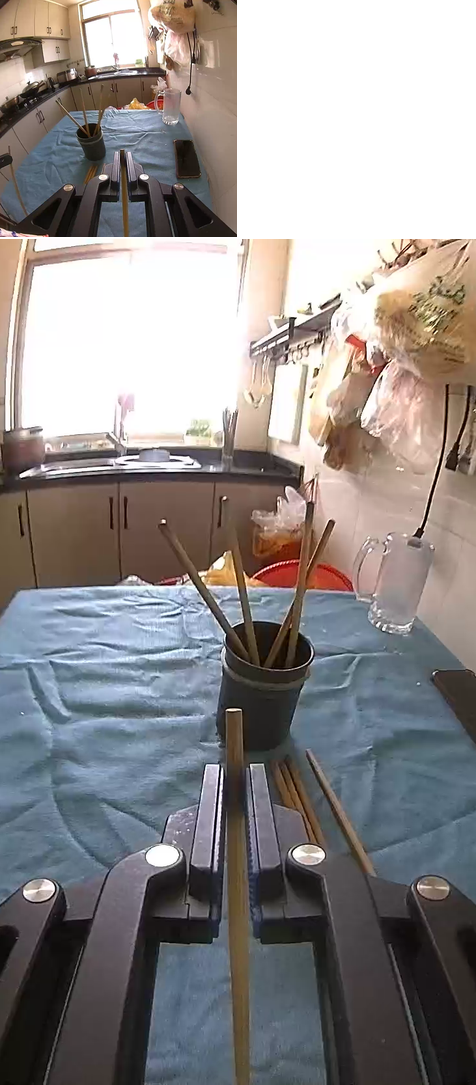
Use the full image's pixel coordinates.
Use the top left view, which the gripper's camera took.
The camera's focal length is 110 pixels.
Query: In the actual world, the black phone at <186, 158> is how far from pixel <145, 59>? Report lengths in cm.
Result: Roughly 178.4 cm.
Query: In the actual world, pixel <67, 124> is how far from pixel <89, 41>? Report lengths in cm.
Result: Roughly 200.7 cm.
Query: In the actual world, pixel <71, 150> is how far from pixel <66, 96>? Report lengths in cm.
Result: Roughly 139.5 cm.
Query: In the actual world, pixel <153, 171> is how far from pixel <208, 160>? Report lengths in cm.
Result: Roughly 33.6 cm.
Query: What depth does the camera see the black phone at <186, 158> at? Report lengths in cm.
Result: Roughly 28.8 cm.
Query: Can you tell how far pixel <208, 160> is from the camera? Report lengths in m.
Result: Roughly 0.373 m.
